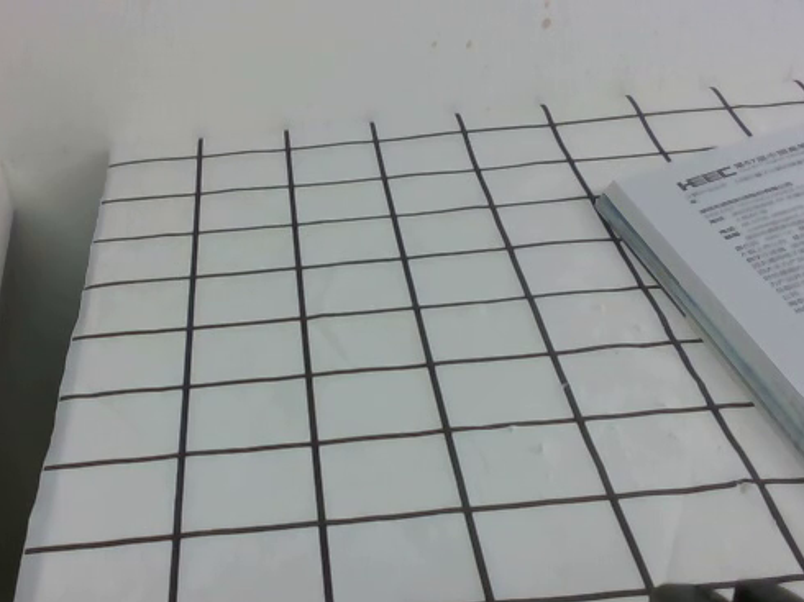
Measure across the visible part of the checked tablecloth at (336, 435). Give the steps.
True size ≈ 26.6 cm
Edge pixels: (54, 435), (780, 435)
Size in the image = 780 - 54 = 726 px
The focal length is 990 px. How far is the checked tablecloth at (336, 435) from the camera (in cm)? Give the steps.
Distance from the camera = focal length * true size / size in the image = 990 * 26.6 / 726 = 36.3 cm
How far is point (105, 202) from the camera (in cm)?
51.7
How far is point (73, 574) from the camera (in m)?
0.32
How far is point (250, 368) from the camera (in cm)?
40.2
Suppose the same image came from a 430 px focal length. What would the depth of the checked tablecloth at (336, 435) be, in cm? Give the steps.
Distance from the camera = focal length * true size / size in the image = 430 * 26.6 / 726 = 15.8 cm
